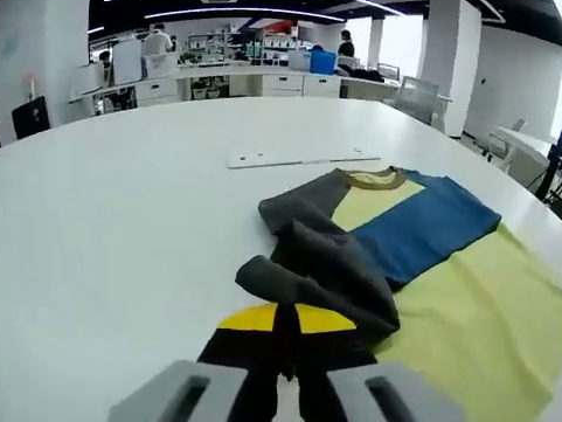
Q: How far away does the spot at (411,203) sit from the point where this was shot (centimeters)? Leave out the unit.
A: 31.8
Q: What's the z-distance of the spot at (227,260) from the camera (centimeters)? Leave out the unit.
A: 23.3
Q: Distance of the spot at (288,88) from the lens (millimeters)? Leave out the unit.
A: 2109
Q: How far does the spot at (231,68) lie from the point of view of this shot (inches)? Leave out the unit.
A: 94.3
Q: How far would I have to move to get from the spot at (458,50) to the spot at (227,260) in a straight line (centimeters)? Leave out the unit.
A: 468.4
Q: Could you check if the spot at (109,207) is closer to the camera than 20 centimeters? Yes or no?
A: no
